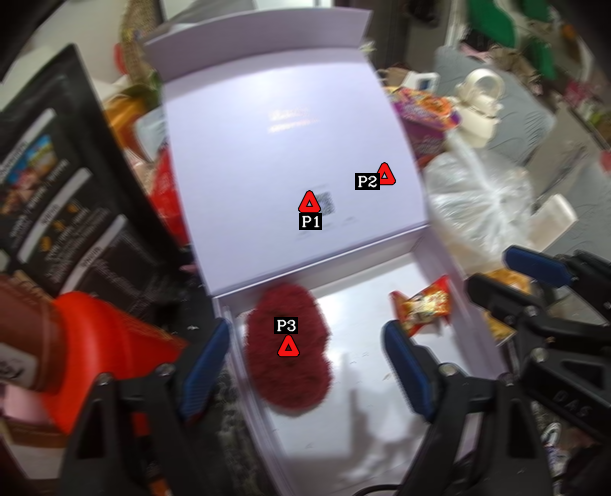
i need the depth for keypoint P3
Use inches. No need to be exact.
7 inches
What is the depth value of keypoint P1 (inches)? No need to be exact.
7 inches
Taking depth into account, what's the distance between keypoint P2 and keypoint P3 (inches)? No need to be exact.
7 inches
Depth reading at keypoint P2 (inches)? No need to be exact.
8 inches
